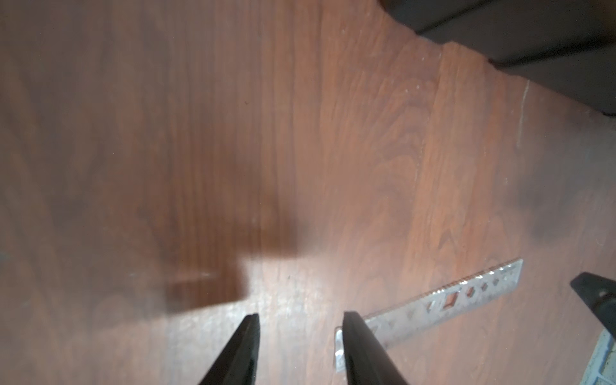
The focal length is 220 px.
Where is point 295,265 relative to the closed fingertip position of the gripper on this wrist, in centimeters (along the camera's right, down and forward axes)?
(-0.5, -1.5, 2.1)

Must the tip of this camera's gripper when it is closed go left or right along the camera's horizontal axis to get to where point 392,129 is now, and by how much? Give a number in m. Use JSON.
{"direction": "right", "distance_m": 0.050}

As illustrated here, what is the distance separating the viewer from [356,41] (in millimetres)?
104

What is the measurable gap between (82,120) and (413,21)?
140 millimetres

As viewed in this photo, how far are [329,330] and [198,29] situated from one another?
159mm

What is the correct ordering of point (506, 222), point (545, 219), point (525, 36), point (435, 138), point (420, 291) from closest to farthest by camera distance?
point (525, 36) → point (435, 138) → point (420, 291) → point (506, 222) → point (545, 219)

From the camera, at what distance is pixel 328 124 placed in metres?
0.108

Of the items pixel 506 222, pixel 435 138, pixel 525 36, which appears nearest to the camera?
pixel 525 36

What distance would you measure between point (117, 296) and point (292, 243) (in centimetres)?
7.6

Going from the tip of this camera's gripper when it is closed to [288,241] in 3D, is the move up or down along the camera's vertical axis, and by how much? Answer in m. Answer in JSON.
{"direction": "up", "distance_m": 0.028}

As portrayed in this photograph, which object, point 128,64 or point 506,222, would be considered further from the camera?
point 506,222

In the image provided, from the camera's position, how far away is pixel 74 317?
83mm

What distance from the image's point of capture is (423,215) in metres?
0.149

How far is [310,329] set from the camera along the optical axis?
130 mm

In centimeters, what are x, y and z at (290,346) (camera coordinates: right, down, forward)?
(-0.8, 8.3, 12.7)

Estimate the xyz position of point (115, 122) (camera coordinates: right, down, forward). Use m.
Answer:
(-0.067, -0.024, 0.076)

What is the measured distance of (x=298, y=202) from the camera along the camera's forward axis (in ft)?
0.360

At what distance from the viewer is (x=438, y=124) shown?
0.448 feet

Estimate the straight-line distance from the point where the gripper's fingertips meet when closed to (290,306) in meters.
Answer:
0.028

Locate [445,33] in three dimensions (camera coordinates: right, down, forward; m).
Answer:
(0.070, -0.074, 0.106)

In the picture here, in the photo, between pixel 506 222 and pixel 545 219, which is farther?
pixel 545 219

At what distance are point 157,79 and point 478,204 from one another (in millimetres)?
218

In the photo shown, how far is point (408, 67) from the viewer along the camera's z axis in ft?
0.391

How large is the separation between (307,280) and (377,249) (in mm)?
49

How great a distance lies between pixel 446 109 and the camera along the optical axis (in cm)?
13.7

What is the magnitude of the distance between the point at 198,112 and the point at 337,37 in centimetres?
7.1
